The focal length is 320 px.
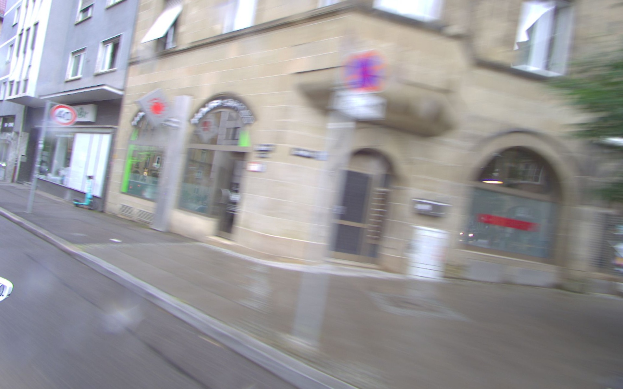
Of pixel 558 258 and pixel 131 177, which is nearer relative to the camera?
pixel 558 258

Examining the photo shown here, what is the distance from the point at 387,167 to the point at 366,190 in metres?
0.77

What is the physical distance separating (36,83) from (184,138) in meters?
12.4

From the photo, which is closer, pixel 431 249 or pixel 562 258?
pixel 431 249

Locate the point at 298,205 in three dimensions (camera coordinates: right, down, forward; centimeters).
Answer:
(-32, 5, 696)

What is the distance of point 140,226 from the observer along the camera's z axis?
998 cm

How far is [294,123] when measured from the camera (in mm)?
6963

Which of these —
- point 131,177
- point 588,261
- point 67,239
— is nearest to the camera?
point 67,239

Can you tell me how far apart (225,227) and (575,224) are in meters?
8.79

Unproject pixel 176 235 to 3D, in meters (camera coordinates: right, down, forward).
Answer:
(-3.75, 0.85, 8.82)

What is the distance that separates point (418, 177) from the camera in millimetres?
7334

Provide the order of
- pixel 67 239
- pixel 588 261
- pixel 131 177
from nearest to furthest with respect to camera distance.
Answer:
pixel 67 239, pixel 588 261, pixel 131 177

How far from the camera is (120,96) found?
11.9 metres

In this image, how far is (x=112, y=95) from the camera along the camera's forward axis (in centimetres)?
1207

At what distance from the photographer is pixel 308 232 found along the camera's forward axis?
7.03 metres

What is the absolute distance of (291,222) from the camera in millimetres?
6981

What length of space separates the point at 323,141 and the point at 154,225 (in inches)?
223

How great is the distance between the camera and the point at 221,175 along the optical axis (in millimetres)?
8429

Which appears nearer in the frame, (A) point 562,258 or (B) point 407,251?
(B) point 407,251

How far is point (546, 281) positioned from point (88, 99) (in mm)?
17297

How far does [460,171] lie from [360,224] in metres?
2.62

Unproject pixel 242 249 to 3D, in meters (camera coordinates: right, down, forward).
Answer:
(-1.61, 1.02, 7.35)

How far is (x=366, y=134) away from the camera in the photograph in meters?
7.16
